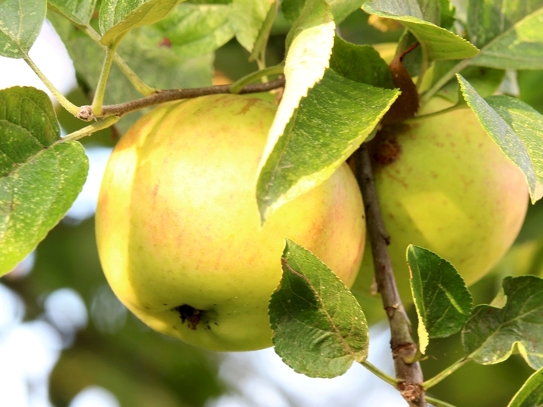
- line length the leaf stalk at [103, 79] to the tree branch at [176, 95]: 1.1 inches
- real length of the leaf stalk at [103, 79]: 0.8 inches
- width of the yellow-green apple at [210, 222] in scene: 3.0 inches
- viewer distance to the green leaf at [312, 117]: 11.4 inches
